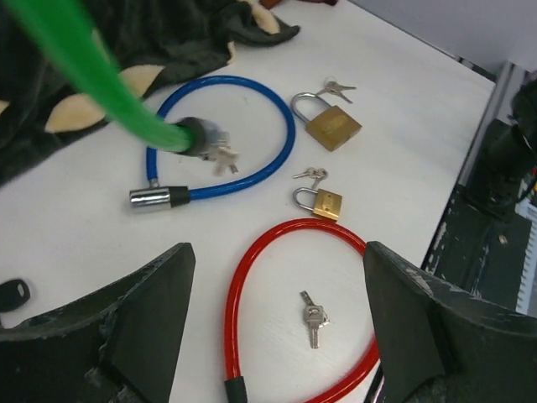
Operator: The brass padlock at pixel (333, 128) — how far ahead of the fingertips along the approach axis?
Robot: ~31.1 centimetres
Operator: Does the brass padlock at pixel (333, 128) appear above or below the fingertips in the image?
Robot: Above
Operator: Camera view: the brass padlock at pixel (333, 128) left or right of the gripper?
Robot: Right
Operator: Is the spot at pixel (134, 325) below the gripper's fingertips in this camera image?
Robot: Yes
